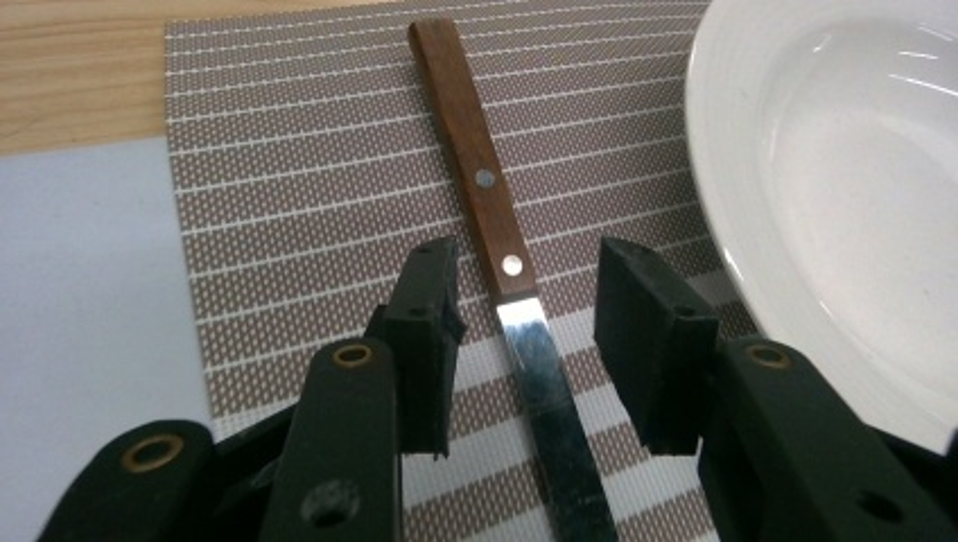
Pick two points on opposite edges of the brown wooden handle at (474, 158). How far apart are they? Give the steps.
True span ≈ 1.4 cm
Opposite edges: (451, 166), (494, 152)
Span in pixels = √((494 − 451)² + (166 − 152)²) = 45 px
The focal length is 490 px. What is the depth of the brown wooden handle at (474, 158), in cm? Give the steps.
Depth = focal length × true span / span in pixels = 490 × 1.4 / 45 = 15.2 cm
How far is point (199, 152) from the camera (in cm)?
14.1
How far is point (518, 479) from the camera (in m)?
0.126
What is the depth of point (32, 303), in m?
0.119
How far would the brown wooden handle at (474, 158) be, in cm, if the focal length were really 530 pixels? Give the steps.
Depth = focal length × true span / span in pixels = 530 × 1.4 / 45 = 16.5 cm
